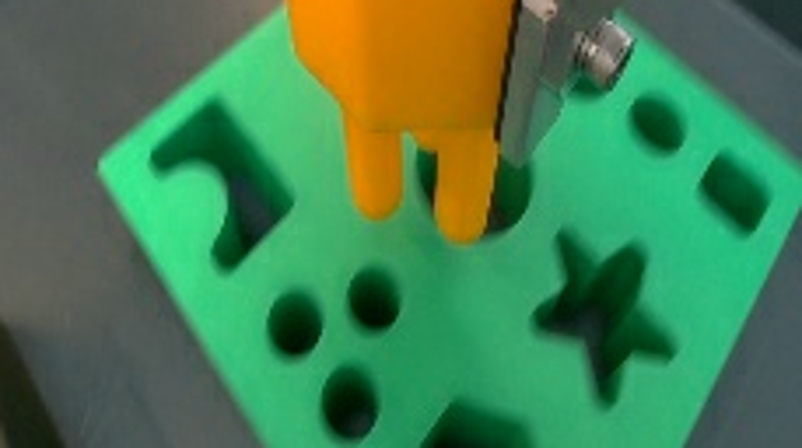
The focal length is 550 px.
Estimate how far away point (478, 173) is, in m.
0.163
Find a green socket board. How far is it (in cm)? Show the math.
Pixel: (569, 355)
Edge pixels: (248, 424), (739, 119)
Span in pixels = √((739 - 248)² + (424 - 119)²) = 578 px
Real span ≈ 24.4 cm
Depth = focal length · real span / span in pixels = 550 · 24.4 / 578 = 23.2 cm
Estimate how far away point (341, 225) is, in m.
0.233
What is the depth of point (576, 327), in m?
0.264
